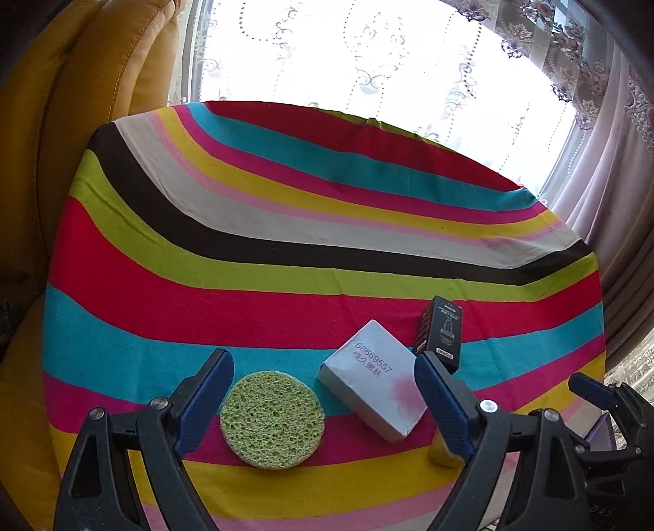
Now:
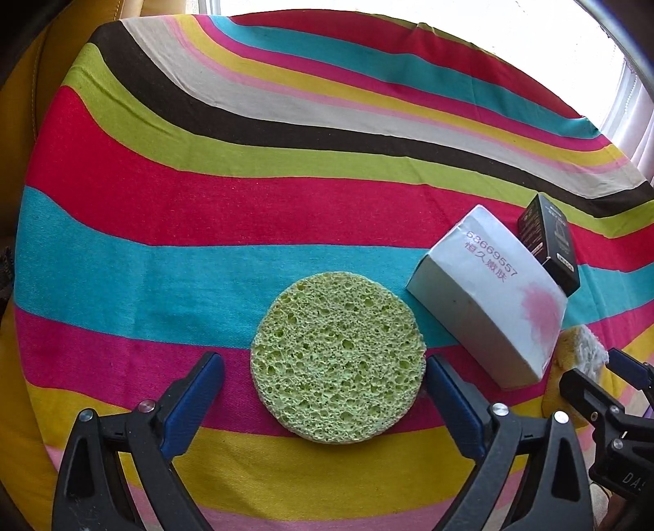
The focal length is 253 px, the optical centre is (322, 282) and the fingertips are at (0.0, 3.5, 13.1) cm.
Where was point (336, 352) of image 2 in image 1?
[269, 418]
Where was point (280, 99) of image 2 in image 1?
[237, 207]
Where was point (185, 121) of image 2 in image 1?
[167, 231]
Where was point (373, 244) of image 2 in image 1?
[296, 347]
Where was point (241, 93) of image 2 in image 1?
[207, 200]
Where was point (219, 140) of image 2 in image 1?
[190, 252]
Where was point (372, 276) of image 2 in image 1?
[293, 371]
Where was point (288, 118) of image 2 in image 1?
[242, 230]
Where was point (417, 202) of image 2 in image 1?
[333, 311]
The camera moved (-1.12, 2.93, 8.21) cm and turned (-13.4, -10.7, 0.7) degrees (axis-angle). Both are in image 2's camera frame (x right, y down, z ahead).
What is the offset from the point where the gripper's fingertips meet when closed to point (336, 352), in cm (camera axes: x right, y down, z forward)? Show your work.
In image 1: (269, 418)
Lens distortion: too large to triangulate
Estimated depth ≈ 10.4 cm
Right of the camera = (x − centre x) × depth ÷ focal length = (336 − 322) × 10.4 ÷ 253 = 0.6 cm
Down from the camera = (y − centre y) × depth ÷ focal length = (352 − 282) × 10.4 ÷ 253 = 2.9 cm
Offset = (right, down, depth) − fingertips = (0.6, 2.9, 10.4) − (0.0, 3.5, 13.1) = (0.6, -0.6, -2.7) cm
Is that point where the fingertips would close? maybe
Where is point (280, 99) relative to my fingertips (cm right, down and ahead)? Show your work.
In image 1: (237, 207)
Lens distortion: too large to triangulate
Estimated depth ≈ 22.7 cm
Right of the camera ≈ -4.8 cm
Down from the camera ≈ -20.7 cm
Offset = (right, down, depth) − fingertips = (-4.8, -20.7, 22.7) − (0.0, 3.5, 13.1) = (-4.8, -24.2, 9.6) cm
Is that point where the fingertips would close? no
